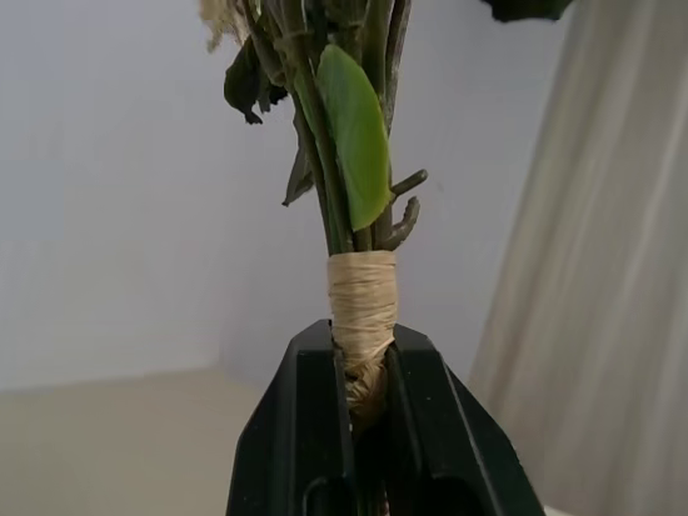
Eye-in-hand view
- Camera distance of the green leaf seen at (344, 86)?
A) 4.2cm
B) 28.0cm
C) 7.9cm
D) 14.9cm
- C
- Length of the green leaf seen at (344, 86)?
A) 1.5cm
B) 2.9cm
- B
